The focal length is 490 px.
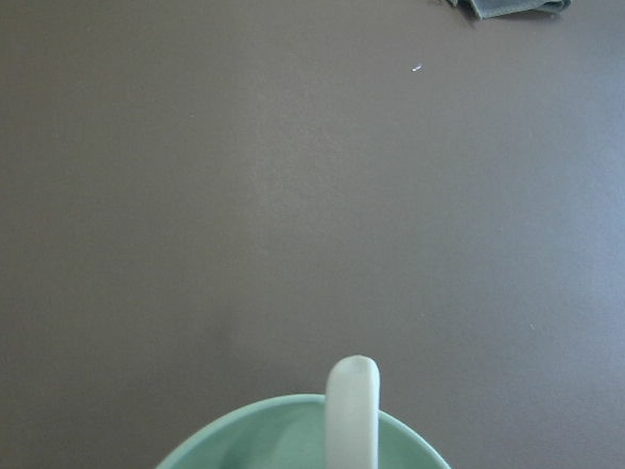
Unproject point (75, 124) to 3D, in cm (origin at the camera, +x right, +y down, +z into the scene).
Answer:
(-12.0, -5.6, 25.2)

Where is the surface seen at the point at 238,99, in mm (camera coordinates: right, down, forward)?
(-43, -79, 289)

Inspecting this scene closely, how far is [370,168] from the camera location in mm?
297

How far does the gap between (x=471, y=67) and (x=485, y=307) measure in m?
0.184

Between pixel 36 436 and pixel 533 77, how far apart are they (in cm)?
38.9

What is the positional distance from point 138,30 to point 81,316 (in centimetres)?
17.0

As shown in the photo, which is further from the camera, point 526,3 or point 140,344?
point 526,3

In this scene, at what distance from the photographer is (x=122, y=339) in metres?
0.218

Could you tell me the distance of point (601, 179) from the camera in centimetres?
35.4

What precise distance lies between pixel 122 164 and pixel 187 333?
0.305ft

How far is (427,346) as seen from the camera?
260 millimetres

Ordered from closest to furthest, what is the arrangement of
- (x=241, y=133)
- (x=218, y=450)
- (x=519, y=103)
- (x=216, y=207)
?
(x=218, y=450), (x=216, y=207), (x=241, y=133), (x=519, y=103)

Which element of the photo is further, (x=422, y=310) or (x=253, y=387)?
(x=422, y=310)

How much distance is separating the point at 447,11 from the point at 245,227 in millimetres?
251

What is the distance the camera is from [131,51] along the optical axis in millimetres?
280

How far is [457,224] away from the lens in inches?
11.76

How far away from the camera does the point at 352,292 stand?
260 mm

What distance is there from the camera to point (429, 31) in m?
0.365

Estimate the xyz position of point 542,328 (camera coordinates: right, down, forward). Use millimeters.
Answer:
(134, 55, 286)

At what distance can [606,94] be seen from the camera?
0.398 m

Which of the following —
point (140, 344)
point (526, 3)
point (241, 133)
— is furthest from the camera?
point (526, 3)

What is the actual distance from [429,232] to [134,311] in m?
0.167

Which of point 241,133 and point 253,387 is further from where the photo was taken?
point 241,133
